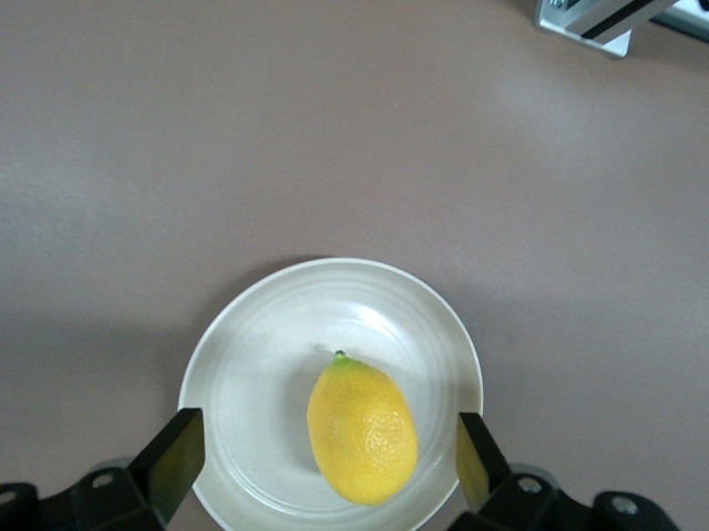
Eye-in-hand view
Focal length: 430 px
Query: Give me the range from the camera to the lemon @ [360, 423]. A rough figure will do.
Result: ~24 cm.
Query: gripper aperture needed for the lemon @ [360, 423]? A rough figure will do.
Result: ~7 cm.
